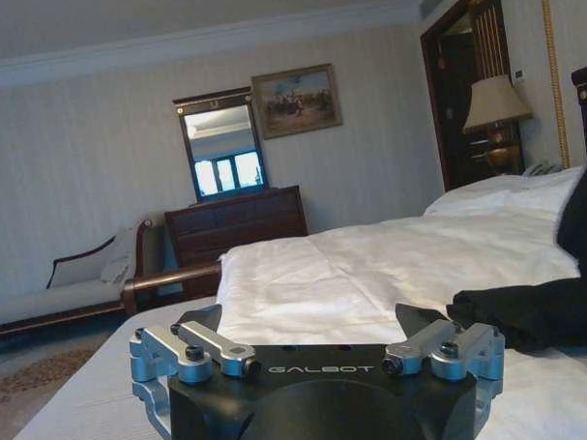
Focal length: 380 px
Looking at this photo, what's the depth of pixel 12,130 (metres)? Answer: 3.44 m.
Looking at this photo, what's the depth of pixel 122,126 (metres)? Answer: 3.55 m.
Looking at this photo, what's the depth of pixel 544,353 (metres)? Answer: 0.43 m.
